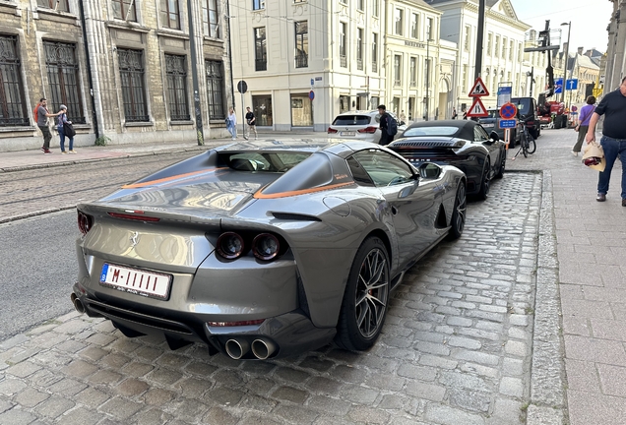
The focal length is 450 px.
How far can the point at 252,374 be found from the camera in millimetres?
2895

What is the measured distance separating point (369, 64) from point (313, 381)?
3983 centimetres

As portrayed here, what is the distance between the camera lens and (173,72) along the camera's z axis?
24453 mm

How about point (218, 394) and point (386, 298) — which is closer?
point (218, 394)

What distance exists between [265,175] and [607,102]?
20.0 feet

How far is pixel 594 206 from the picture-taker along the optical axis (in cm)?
711

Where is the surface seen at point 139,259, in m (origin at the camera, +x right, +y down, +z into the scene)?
(-0.98, 0.26, 2.53)

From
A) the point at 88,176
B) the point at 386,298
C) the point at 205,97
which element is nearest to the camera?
the point at 386,298

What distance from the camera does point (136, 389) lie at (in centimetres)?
272

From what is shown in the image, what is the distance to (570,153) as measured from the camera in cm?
1507

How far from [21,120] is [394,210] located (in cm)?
1969

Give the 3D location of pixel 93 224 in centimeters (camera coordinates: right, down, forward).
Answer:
(-142, 8, 290)

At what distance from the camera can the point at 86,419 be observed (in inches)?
96.3

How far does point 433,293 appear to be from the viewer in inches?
163

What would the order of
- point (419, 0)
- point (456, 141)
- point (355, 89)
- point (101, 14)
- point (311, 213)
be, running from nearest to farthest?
point (311, 213)
point (456, 141)
point (101, 14)
point (355, 89)
point (419, 0)

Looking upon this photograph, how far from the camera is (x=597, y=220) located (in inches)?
244

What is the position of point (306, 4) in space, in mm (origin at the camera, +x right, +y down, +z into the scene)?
(-488, -15887, 34406)

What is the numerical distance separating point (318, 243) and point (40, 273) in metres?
3.62

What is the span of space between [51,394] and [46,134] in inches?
675

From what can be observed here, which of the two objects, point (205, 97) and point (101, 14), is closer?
point (101, 14)

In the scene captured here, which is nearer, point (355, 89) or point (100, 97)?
point (100, 97)

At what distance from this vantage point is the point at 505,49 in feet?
227

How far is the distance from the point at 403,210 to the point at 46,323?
3.04 m
